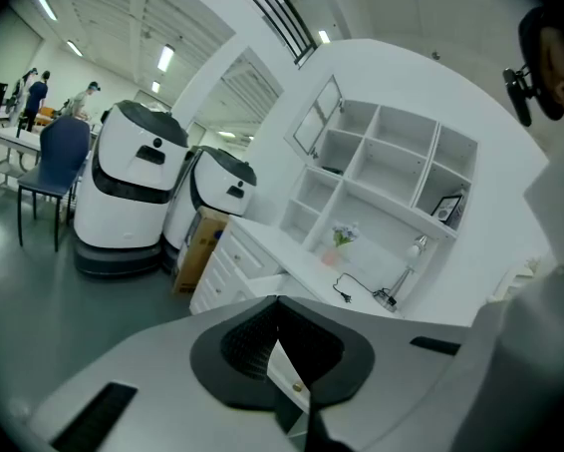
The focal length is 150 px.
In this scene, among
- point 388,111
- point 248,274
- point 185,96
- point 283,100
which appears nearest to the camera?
point 248,274

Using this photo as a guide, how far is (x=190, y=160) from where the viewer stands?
1.060 meters

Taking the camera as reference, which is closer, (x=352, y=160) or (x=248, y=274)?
(x=248, y=274)

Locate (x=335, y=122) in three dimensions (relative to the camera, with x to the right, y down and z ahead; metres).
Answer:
(0.398, -0.756, 0.941)

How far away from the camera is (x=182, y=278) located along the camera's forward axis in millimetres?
881

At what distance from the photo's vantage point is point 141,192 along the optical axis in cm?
63.6

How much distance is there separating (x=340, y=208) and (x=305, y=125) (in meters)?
0.603

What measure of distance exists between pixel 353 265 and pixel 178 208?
4.291 ft

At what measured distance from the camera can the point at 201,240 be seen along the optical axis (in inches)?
32.65

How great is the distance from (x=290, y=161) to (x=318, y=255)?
89.9cm

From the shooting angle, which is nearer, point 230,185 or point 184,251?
point 184,251

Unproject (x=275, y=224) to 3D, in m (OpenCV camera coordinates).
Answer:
(-0.045, -0.014, 1.053)

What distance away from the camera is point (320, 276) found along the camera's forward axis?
0.636m

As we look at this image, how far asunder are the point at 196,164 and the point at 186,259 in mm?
712

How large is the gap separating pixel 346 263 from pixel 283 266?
0.608 meters

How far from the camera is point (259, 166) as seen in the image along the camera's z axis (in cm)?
156.3

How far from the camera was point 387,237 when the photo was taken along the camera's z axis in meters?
0.858

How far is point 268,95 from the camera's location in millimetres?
2052

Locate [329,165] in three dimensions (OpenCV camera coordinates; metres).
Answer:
(0.374, -0.475, 1.106)

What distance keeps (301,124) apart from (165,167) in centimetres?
82.6

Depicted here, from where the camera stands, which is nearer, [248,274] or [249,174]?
[248,274]

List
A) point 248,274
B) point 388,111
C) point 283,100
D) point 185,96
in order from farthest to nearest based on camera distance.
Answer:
point 283,100 → point 185,96 → point 388,111 → point 248,274

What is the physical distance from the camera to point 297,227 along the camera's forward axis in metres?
1.206
